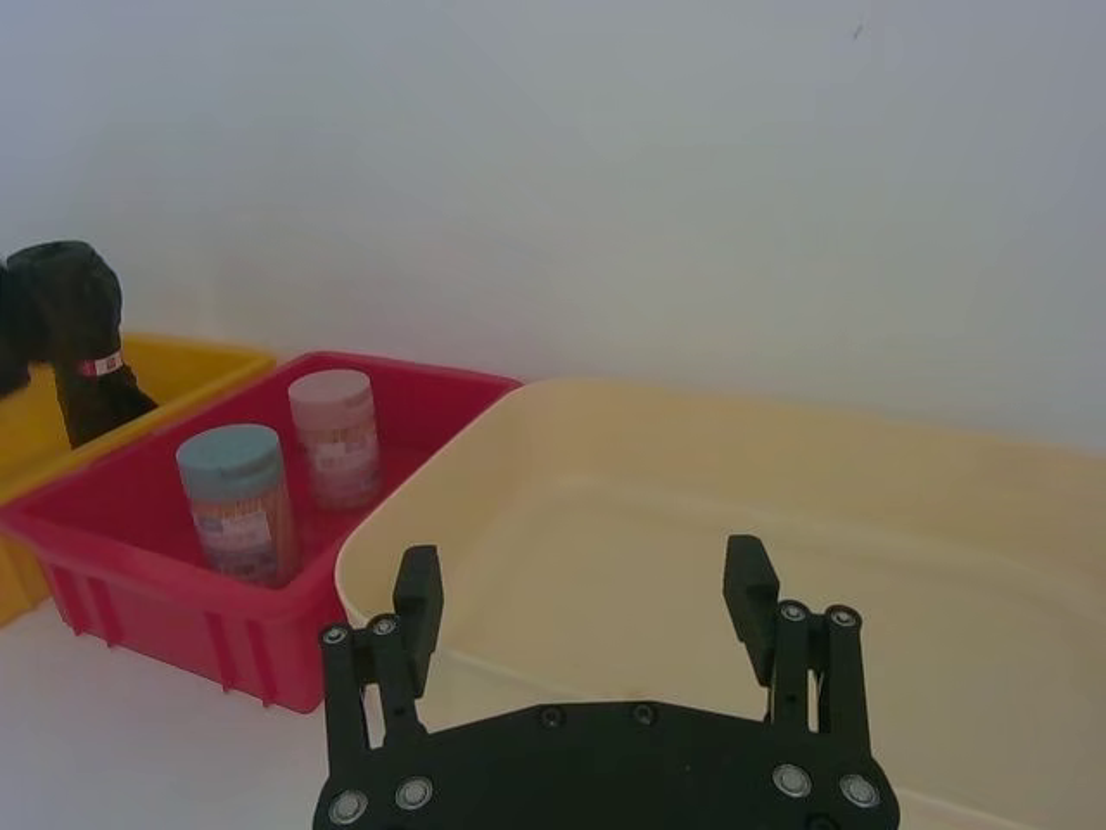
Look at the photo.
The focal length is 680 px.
farther from lens, the pink-lidded jar at [332, 402] or the yellow bin at [182, 372] - the yellow bin
object width the pink-lidded jar at [332, 402] - 4.3cm
the pink-lidded jar at [332, 402] len - 8.8cm
spatial distance the yellow bin at [182, 372] to the pink-lidded jar at [332, 402] - 20.7cm
